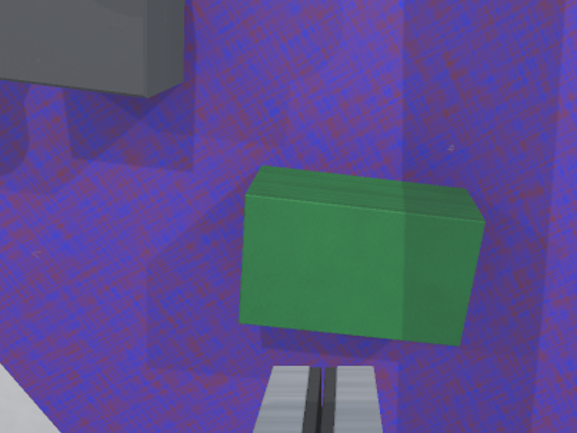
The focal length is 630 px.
- the block near (359, 256) forward separation from the gripper tips along the tool axis: 3.4 inches
- forward gap from the fingertips along the tool axis to the cube near (86, 9): 3.3 inches
- wrist frame vert delta from the tool axis to the cube near (86, 9): up by 2.7 inches
